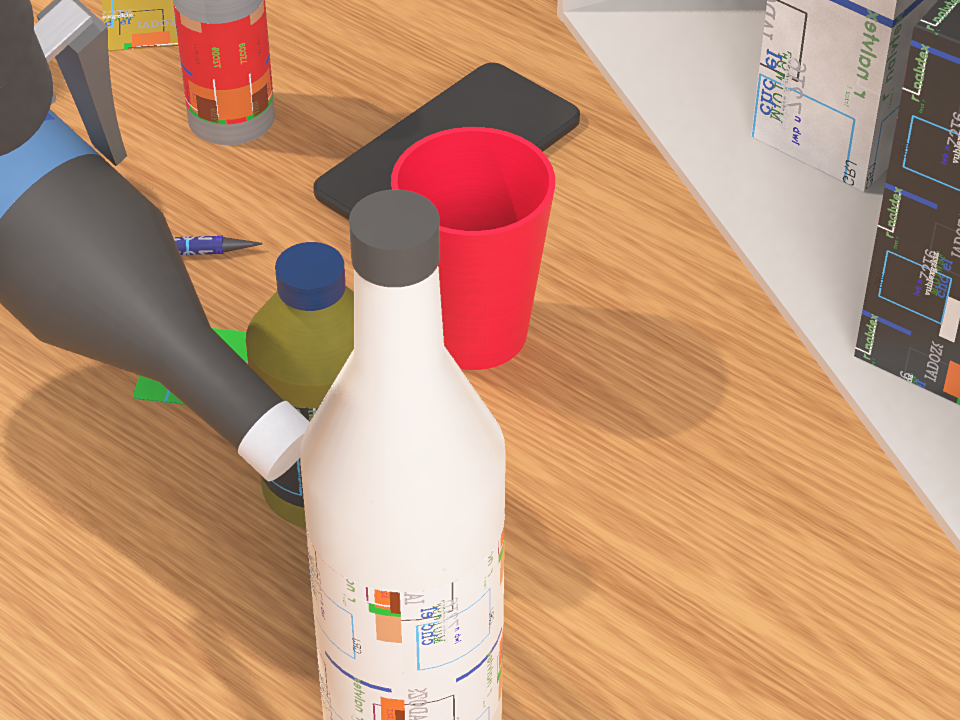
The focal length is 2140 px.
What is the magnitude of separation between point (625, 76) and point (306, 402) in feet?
1.24

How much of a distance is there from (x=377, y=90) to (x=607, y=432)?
293 mm

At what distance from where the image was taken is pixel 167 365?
89.2cm

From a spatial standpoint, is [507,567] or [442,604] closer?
[442,604]

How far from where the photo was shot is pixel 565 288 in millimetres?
1119

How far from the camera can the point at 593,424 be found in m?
1.05

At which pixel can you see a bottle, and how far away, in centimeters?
(125, 291), 88.5 centimeters

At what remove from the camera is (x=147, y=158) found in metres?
1.19

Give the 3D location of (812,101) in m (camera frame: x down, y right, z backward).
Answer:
(-0.139, 0.179, -1.147)

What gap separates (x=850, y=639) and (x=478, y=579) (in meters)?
0.23

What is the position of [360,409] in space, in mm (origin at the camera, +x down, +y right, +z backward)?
(17, -42, -751)

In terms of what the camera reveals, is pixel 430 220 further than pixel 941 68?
No

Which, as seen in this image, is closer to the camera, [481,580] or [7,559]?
[481,580]

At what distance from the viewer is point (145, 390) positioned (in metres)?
1.07

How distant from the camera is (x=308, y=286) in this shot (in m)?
0.92

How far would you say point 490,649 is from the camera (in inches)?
33.31

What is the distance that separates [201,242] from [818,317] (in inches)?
12.81

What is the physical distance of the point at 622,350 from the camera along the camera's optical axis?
1.09m
